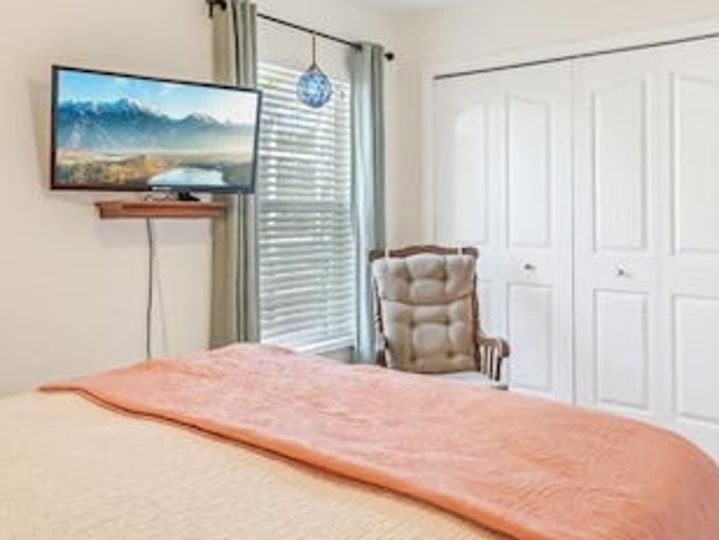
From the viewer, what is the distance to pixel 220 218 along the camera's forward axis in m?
3.12

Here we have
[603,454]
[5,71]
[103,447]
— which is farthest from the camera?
[5,71]

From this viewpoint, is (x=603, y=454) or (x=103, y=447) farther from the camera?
(x=103, y=447)

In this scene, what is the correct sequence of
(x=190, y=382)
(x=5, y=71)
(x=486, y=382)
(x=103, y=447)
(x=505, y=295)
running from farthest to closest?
(x=505, y=295) → (x=486, y=382) → (x=5, y=71) → (x=190, y=382) → (x=103, y=447)

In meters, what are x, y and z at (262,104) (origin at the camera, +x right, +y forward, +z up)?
(-0.49, 3.30, 0.89)

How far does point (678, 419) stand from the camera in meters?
3.08

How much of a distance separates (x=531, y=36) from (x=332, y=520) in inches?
124

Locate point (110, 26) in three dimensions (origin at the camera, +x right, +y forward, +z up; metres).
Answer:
(-1.04, 2.74, 1.05)

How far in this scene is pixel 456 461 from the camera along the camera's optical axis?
1.31 meters

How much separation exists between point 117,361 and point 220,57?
4.83 ft

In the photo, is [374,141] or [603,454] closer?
[603,454]

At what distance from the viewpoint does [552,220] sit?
3488 mm

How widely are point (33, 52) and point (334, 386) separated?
71.2 inches

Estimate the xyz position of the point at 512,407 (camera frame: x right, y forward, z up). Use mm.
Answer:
(422, 1662, -364)

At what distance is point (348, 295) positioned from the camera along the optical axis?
3850 millimetres

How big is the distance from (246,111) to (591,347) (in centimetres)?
223

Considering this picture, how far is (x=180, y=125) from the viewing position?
280 cm

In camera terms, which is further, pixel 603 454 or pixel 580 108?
pixel 580 108

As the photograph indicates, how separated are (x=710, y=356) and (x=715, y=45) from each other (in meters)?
1.56

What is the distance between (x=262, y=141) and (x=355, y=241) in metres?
0.85

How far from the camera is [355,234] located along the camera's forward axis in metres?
3.81

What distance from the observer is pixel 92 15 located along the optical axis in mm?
2686

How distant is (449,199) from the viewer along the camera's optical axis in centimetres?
397
